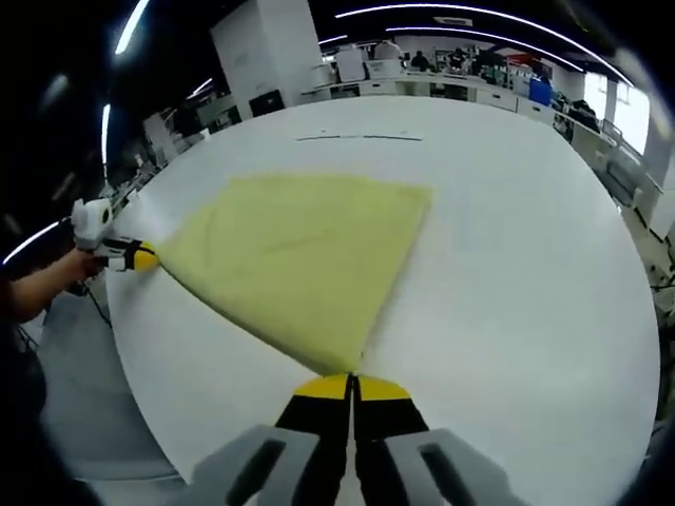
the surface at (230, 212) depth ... 29 cm
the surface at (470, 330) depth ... 13 cm
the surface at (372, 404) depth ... 8 cm
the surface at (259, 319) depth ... 16 cm
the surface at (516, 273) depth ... 15 cm
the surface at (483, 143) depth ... 31 cm
